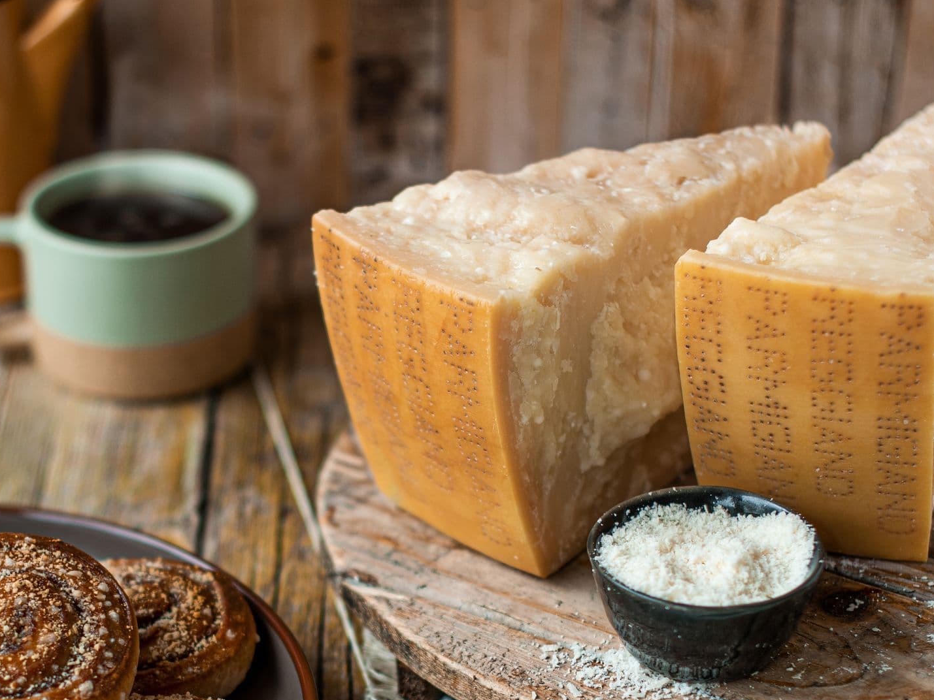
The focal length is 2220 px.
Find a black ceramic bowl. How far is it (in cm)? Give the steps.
Pixel: (700, 625)
Edge pixels: (589, 544), (782, 647)
Apparent span = sqrt((782 - 589)^2 + (647 - 544)^2) = 219 px
True span: about 7.0 cm
Distance = focal length * true span / apparent span = 2220 * 7.0 / 219 = 71.0 cm
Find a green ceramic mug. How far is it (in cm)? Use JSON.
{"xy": [125, 282], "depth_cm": 94.7}
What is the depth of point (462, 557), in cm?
80.1
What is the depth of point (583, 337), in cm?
76.1
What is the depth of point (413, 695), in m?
0.78
